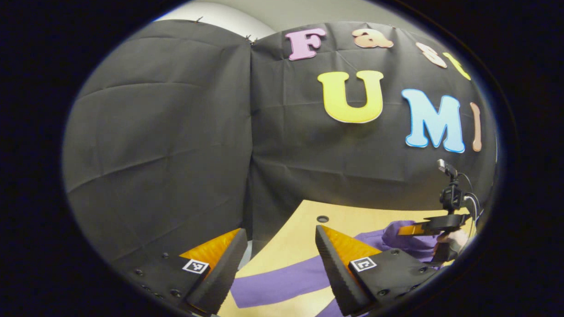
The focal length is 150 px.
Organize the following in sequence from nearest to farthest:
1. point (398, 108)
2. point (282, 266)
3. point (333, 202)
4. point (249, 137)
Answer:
point (282, 266)
point (398, 108)
point (333, 202)
point (249, 137)

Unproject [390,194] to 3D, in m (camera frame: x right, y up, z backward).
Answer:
(0.533, -0.191, -0.553)

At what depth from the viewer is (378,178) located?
0.58 meters

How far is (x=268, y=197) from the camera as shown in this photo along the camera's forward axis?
90.3cm

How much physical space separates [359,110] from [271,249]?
28.03 inches

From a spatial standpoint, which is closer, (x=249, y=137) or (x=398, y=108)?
(x=398, y=108)

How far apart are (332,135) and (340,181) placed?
25.7cm

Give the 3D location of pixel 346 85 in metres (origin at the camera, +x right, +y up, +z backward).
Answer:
(0.305, 0.394, -0.566)

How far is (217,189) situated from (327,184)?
0.61 meters

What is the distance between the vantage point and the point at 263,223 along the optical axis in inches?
38.78

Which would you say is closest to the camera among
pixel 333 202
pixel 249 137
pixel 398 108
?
pixel 398 108

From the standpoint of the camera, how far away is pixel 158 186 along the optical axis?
454mm

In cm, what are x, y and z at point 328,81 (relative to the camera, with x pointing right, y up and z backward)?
(22.4, 42.5, -59.6)

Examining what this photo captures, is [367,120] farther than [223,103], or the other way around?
[223,103]

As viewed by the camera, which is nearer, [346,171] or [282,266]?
[282,266]

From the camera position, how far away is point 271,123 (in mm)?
804

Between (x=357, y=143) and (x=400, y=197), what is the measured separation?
392 millimetres

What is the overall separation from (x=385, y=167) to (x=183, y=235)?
41.64 inches

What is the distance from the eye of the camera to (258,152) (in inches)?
34.54

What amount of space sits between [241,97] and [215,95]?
0.22 metres

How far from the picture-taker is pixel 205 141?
0.69 m

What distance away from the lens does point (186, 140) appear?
58.1 cm

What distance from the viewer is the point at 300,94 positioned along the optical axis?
68.9 centimetres
